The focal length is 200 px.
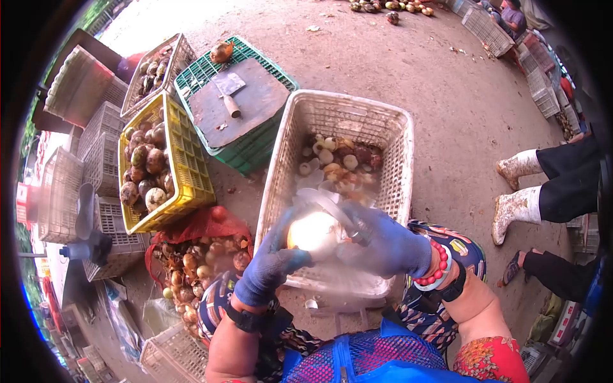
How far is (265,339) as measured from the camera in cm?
29.9

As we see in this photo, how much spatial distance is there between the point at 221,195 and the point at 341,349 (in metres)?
0.74

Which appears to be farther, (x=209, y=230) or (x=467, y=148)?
(x=467, y=148)

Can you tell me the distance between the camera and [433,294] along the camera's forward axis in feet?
0.77

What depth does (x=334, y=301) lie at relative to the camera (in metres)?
0.71

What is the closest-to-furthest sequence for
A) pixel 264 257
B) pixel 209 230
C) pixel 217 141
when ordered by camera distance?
pixel 264 257, pixel 217 141, pixel 209 230

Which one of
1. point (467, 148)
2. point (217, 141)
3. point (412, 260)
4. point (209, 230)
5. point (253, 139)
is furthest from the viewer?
point (467, 148)

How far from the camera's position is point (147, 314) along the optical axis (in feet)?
2.21

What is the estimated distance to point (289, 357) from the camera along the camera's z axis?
293mm

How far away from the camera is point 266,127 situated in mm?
577

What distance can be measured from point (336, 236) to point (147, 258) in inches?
38.16

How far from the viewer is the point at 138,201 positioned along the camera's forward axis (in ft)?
1.90

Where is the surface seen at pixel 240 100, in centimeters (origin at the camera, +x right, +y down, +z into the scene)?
(-22.4, -31.9, 51.6)

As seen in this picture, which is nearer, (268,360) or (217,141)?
(268,360)

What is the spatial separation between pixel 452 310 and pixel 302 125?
679 mm

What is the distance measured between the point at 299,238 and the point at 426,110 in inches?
37.26

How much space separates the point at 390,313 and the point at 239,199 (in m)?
0.67

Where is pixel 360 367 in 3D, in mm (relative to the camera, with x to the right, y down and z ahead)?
(66, 227, 198)

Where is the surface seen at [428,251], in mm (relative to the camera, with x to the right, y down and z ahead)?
(140, 57, 205)

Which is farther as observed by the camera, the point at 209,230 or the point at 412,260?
the point at 209,230

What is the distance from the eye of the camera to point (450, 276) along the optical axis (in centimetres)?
20.3

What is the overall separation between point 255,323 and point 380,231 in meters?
0.23

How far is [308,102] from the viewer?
53.1cm
